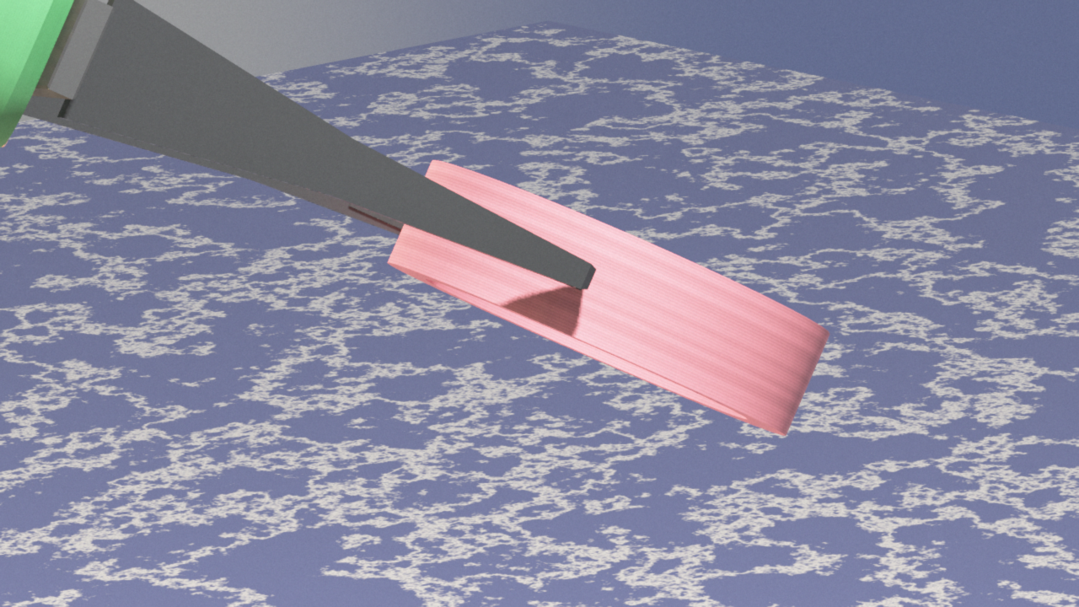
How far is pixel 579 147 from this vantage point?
19.767ft

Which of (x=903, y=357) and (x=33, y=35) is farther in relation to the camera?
(x=903, y=357)

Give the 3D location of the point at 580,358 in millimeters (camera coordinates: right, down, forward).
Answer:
(45, 61, 4995)

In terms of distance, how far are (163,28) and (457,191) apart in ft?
0.28

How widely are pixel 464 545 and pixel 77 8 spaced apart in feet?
11.41

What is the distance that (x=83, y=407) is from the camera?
4888mm

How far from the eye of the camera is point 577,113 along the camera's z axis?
6.24m

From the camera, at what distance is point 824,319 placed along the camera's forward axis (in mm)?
5112

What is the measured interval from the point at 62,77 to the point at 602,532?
11.512 feet

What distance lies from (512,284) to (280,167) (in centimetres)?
6.0

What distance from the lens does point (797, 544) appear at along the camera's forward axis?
431.4cm

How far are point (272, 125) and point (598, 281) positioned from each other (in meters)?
0.08

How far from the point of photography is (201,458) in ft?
15.36

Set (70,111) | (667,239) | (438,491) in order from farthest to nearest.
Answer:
(667,239) > (438,491) > (70,111)

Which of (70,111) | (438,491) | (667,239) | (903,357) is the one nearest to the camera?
(70,111)

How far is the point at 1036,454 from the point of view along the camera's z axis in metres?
4.57

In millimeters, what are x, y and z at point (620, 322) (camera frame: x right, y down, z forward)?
(17, 4, 927)

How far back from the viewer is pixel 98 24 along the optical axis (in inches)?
34.71

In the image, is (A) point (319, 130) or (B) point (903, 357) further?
(B) point (903, 357)

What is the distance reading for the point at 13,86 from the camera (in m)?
0.90

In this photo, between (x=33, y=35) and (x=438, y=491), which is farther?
(x=438, y=491)

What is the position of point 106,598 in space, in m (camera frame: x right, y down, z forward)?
(-0.408, 0.278, 4.244)
